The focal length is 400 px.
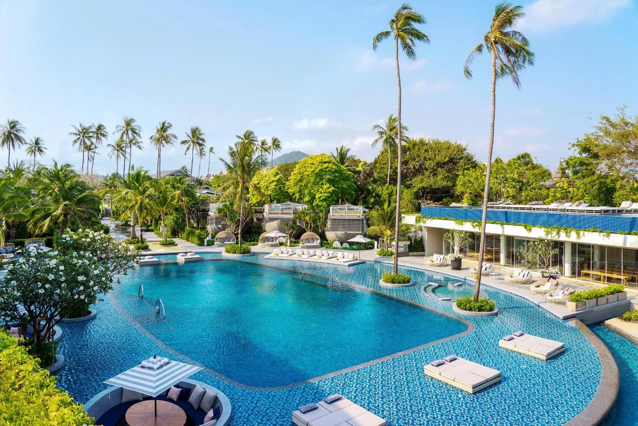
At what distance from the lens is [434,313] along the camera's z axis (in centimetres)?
1805

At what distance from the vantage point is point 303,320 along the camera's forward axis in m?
17.1

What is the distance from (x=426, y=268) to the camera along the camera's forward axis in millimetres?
27828

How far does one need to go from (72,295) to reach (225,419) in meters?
6.64

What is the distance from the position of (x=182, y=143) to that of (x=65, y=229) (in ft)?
164

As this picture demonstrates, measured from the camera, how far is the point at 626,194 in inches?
1442

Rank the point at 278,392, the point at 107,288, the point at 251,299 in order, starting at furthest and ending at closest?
the point at 251,299, the point at 107,288, the point at 278,392

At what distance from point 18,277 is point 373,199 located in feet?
148

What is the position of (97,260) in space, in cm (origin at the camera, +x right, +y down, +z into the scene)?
(-813, 176, 1474)

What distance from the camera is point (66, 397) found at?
5.15 meters

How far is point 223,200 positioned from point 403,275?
72.1 feet

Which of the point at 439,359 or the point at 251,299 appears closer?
the point at 439,359

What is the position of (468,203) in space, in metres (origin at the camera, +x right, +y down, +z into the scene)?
(17.54, -1.15, 47.16)

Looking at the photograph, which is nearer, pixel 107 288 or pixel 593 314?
pixel 107 288

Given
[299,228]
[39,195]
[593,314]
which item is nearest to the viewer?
[593,314]

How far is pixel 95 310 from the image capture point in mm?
17781

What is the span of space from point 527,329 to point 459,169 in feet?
133

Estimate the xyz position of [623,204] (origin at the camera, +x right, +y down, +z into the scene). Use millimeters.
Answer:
(19145, -553, 25234)

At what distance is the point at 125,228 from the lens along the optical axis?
5894 cm

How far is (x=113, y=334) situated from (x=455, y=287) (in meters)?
17.5

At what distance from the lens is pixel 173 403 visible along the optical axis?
9.87m

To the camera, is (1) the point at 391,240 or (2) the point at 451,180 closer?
(1) the point at 391,240

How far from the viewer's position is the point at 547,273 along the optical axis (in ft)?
71.4
